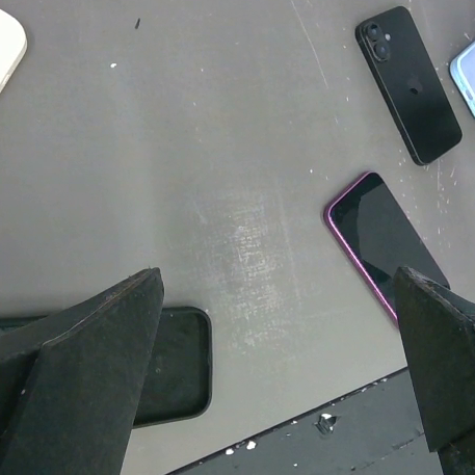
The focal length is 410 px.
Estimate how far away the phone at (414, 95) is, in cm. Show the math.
Actual size ≈ 14.5 cm
Endpoints: (378, 15), (442, 154)
Apparent size = √((442 − 378)² + (154 − 15)²) = 153 px
Distance from the camera = focal length × actual size / apparent size = 410 × 14.5 / 153 = 38.9 cm
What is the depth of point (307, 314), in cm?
33.2
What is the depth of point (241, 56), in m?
0.321
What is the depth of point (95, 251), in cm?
26.7
